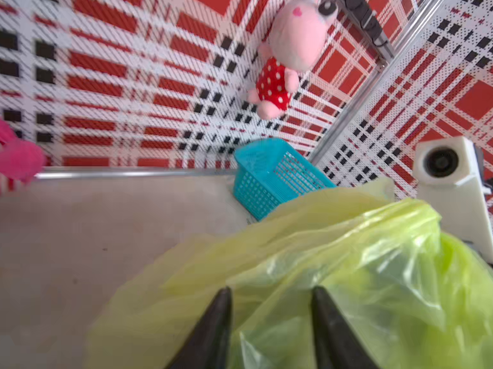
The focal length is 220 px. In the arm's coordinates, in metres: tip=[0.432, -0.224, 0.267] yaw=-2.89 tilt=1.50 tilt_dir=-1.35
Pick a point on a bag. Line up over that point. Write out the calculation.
Bag: at (432, 313)
Where the gripper would land: (270, 299)
Offset right in the image ≈ 0.062 m
Offset up in the image ≈ -0.004 m
Image right, in the arm's axes = (cos(yaw), sin(yaw)) = (cos(-2.89), sin(-2.89)) = (-0.969, -0.249)
Image up, in the arm's axes = (-sin(yaw), cos(yaw)) = (0.249, -0.969)
Move = offset right × image right + offset up × image up = 0.062 × (-0.969, -0.249) + (-0.004) × (0.249, -0.969) = (-0.061, -0.012) m
Target = tip + move = (0.432, -0.224) + (-0.061, -0.012) = (0.371, -0.236) m
Length of the move = √((-0.061)² + (-0.012)²) = 0.062 m
Lined up before moving (within 0.02 m)? 0.062 ≥ 0.02, so no
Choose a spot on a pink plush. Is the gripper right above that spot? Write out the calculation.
Pink plush: at (293, 46)
Where the gripper would land: (270, 299)
Offset right in the image ≈ -0.007 m (measured parallel to the ground, though from here the point appears right of the landing spot)
Offset up in the image ≈ 0.342 m
Image right, in the arm's axes = (cos(yaw), sin(yaw)) = (cos(-2.89), sin(-2.89)) = (-0.969, -0.249)
Image up, in the arm's axes = (-sin(yaw), cos(yaw)) = (0.249, -0.969)
Move = offset right × image right + offset up × image up = -0.007 × (-0.969, -0.249) + 0.342 × (0.249, -0.969) = (0.092, -0.330) m
Target = tip + move = (0.432, -0.224) + (0.092, -0.330) = (0.524, -0.554) m
Length of the move = √(0.092² + (-0.330)²) = 0.343 m
Lined up (within 0.02 m)? 0.343 ≥ 0.02, so no
